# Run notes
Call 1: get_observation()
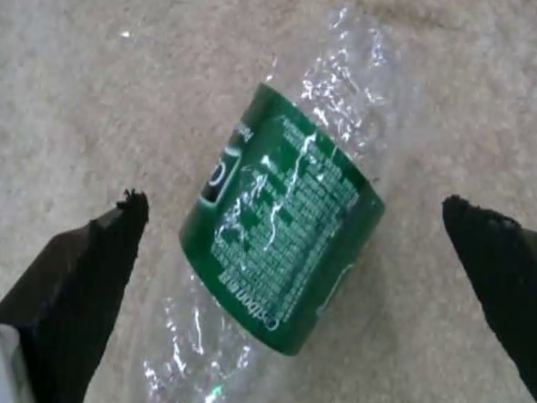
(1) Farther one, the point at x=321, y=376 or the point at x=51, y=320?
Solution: point at x=321, y=376
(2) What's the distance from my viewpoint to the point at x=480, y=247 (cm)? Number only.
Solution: 10.3
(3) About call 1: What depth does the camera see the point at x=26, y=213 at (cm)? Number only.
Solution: 21.2
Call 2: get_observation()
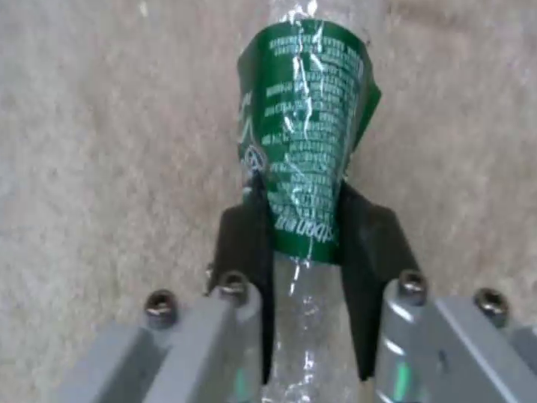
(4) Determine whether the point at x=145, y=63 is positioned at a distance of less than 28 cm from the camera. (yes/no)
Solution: yes
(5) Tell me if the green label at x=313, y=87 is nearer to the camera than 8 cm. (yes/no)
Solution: no
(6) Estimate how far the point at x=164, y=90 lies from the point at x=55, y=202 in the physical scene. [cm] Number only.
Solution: 8.0
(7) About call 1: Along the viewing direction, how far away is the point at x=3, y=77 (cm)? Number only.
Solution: 22.3
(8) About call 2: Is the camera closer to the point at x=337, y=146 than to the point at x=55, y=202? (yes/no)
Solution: yes
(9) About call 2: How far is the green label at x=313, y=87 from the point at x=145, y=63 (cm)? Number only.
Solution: 13.0
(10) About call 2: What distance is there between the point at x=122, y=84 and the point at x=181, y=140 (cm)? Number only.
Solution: 4.6
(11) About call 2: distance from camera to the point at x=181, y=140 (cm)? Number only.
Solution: 20.1
